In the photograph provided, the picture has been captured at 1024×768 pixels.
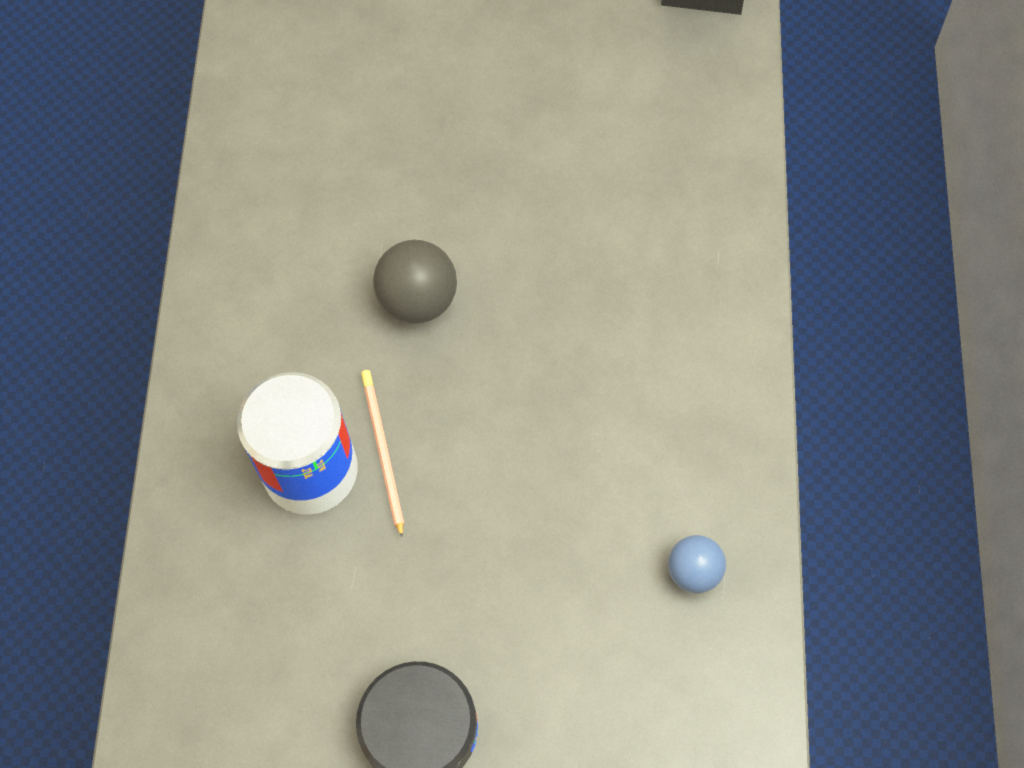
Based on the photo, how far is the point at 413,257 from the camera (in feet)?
3.858

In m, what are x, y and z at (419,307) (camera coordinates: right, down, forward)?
(-0.072, -0.060, 1.180)

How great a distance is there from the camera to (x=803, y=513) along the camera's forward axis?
1.784 meters

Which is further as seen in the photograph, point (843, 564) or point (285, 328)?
point (843, 564)

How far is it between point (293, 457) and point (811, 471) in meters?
0.901

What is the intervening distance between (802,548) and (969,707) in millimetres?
253

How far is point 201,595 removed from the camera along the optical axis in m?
1.140

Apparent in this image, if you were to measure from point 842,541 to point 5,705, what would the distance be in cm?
98.0

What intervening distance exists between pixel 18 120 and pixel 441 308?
1.083 m

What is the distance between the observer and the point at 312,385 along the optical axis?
1.087 meters

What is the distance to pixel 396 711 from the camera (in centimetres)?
106.6

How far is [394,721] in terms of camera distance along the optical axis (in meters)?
1.063

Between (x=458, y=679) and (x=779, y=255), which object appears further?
(x=779, y=255)

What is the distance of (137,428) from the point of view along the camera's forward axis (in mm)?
1852

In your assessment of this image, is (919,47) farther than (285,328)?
Yes

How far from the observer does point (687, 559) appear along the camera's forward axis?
1099 millimetres

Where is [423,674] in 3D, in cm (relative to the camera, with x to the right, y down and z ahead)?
(-6.3, 20.7, 107.6)

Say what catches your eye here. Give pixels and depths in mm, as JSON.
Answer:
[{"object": "ball", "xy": [415, 281], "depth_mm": 1171}, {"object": "pencil", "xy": [383, 451], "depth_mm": 1176}]
